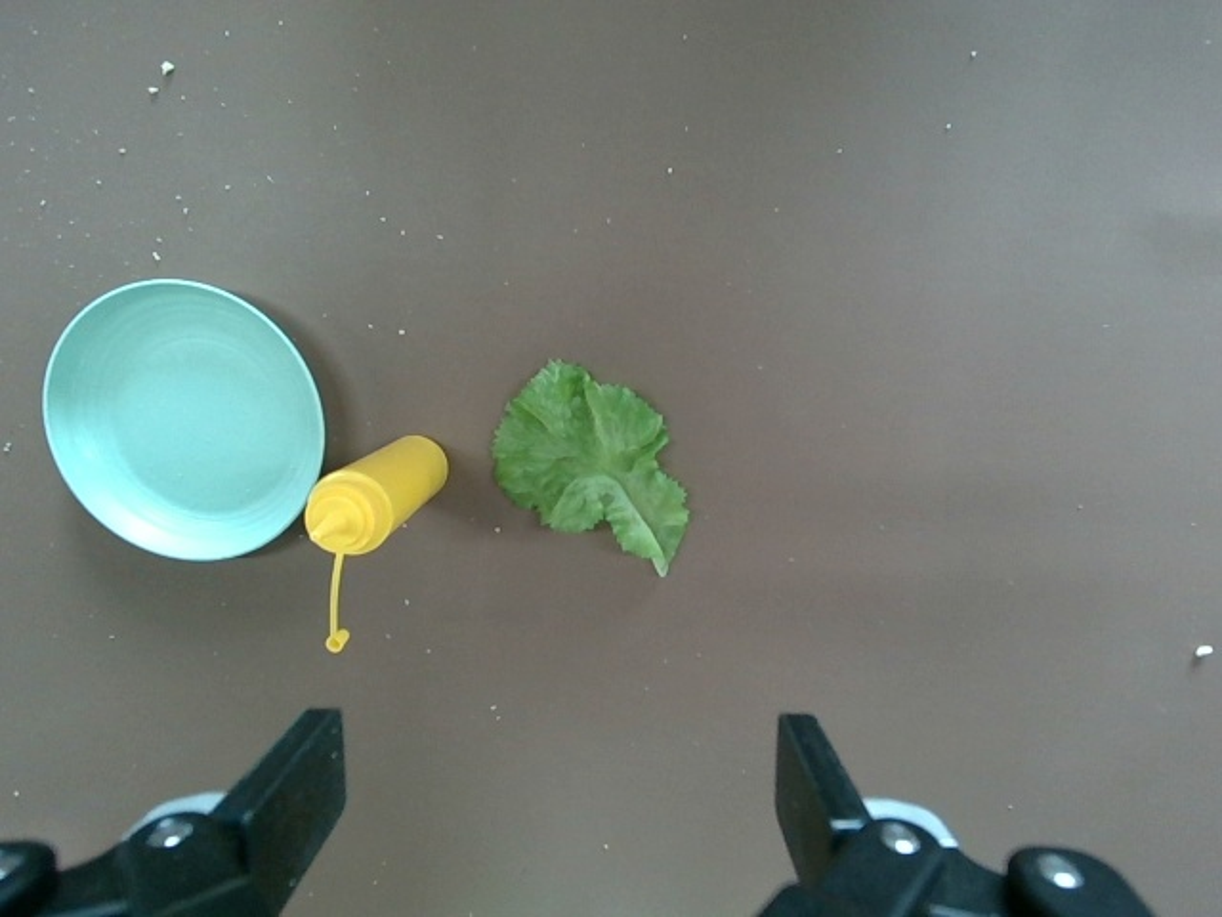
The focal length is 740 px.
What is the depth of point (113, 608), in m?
0.570
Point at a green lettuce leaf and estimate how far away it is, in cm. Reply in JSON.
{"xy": [590, 465], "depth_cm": 53.0}
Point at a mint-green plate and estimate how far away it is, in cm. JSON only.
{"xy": [182, 419], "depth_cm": 53.3}
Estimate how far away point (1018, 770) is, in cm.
58.2
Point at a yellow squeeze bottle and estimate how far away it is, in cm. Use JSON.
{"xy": [377, 493], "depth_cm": 40.4}
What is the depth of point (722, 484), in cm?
54.0
